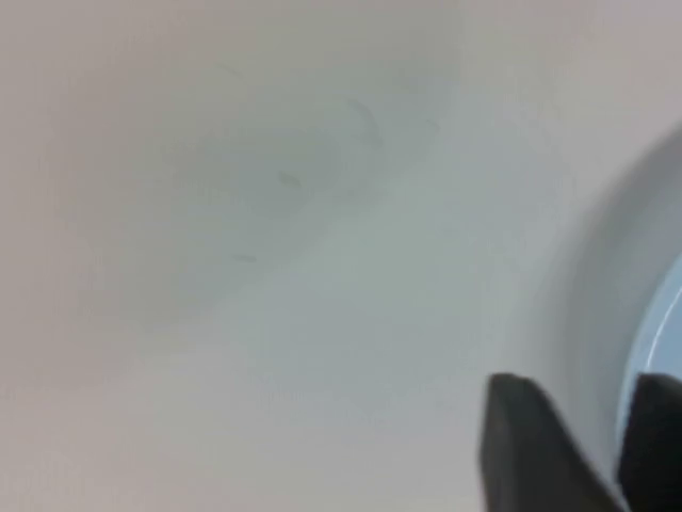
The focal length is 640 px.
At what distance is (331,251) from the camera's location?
0.702ft

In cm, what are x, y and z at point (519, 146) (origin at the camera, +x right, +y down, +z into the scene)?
(6.0, -3.8, 21.1)

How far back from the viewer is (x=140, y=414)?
0.720 feet

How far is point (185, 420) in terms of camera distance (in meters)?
0.219

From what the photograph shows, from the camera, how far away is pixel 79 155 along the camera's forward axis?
0.710 feet

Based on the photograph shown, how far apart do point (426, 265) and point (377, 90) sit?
0.060 metres

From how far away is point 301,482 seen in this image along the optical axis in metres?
0.217

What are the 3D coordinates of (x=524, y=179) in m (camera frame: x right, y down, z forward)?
(0.062, -0.028, 0.212)

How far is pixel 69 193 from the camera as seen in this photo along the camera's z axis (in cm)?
21.7

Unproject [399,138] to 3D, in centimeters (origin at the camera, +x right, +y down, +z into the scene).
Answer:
(2.1, -4.2, 21.2)

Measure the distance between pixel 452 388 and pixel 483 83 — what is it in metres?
0.100

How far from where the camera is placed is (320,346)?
0.706 ft

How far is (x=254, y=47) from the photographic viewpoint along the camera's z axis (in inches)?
8.41

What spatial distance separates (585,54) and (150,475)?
19.9 centimetres

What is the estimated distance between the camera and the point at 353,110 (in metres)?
0.212

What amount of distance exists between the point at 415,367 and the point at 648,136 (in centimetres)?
10.7

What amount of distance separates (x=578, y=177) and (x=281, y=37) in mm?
107
